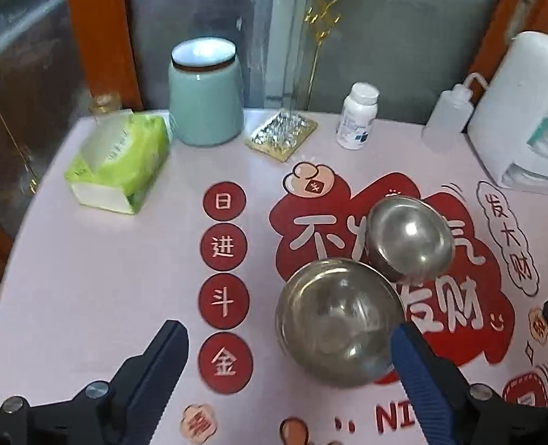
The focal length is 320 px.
Judge whether the spot at (296,257) lies more than 80 centimetres away from the camera.
A. Yes
B. No

B

When you look at this photo, can you tell me which of the two, the spot at (334,366) or the spot at (318,188), is positioned farther away from the camera that took it?
A. the spot at (318,188)
B. the spot at (334,366)

A

Work out how far the spot at (143,186) is from the camera's viewpoint.
A. 71.6 centimetres
B. 39.2 centimetres

B

Which of these two is further from the camera: the spot at (458,229), the spot at (243,364)?
A. the spot at (458,229)
B. the spot at (243,364)

A

What's the straight distance from the spot at (334,366) over to the spot at (318,188)?
A. 14.9 centimetres
B. 8.9 centimetres
C. 24.9 centimetres
D. 41.5 centimetres

C

